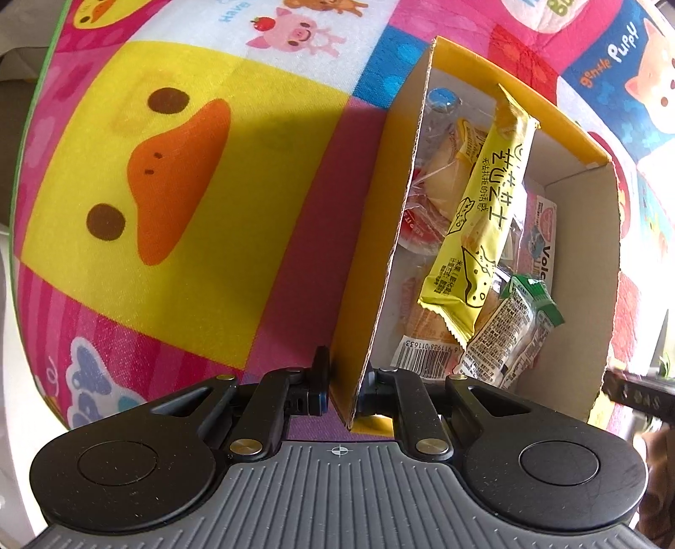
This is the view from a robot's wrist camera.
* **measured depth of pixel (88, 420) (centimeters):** 14.4
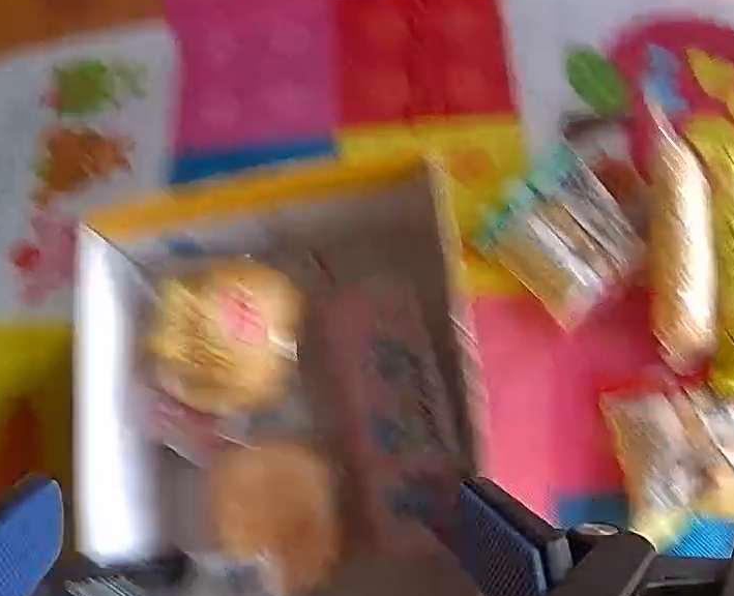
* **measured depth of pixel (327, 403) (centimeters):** 33.3
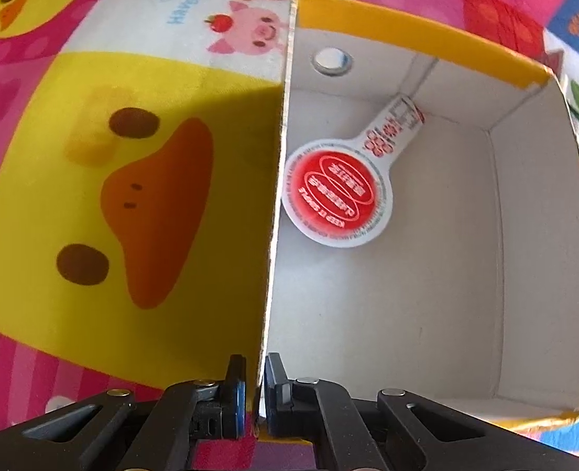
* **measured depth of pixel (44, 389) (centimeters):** 16.9
